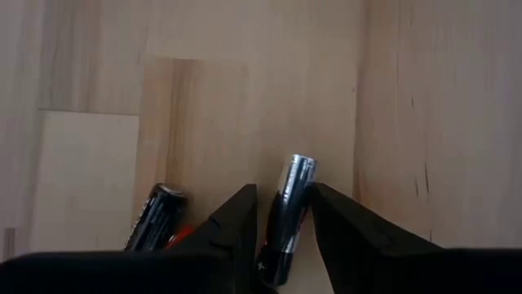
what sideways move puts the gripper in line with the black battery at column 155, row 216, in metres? 0.051 to the left
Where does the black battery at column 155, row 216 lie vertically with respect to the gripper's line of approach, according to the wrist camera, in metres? 0.003 down
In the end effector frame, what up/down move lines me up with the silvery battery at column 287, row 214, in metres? 0.002 down
